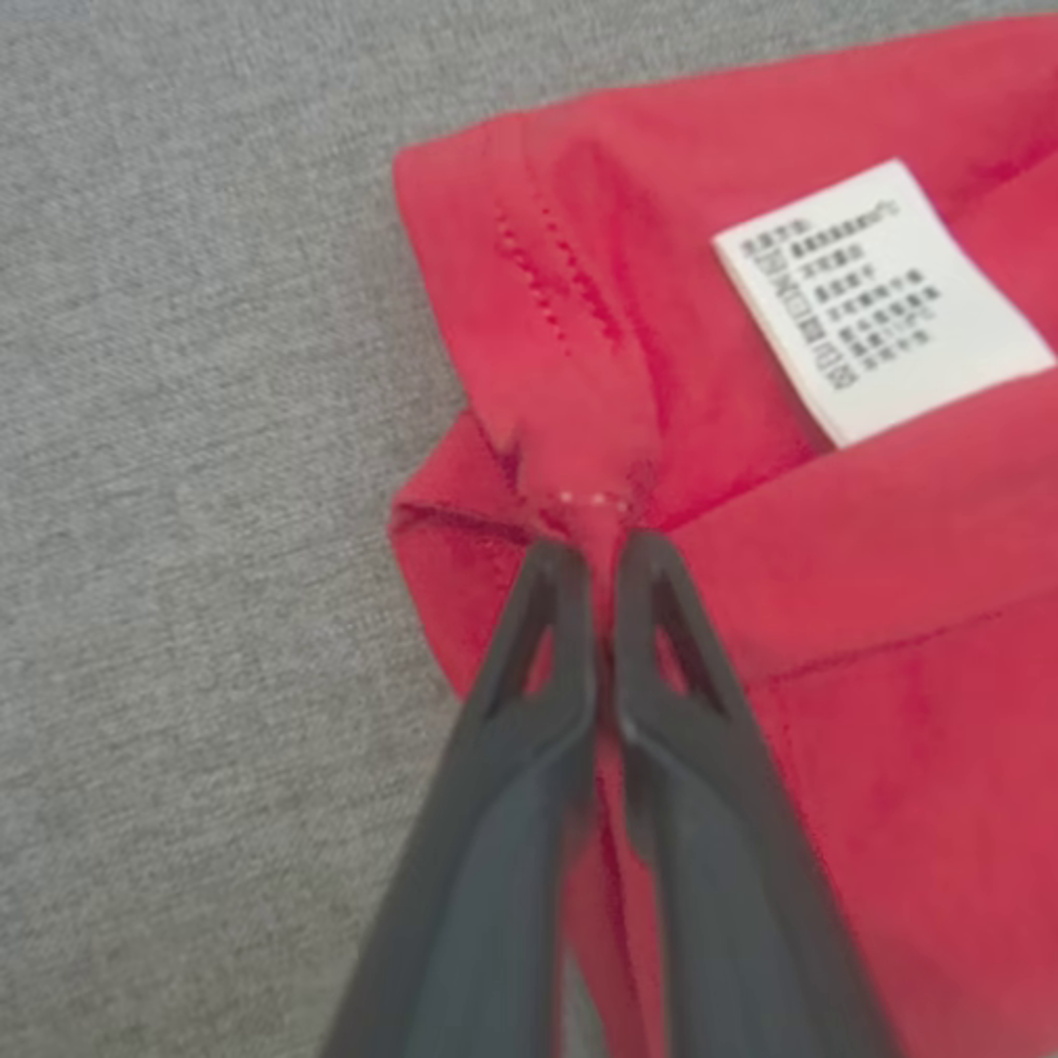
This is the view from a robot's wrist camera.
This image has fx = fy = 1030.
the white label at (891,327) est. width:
26 mm
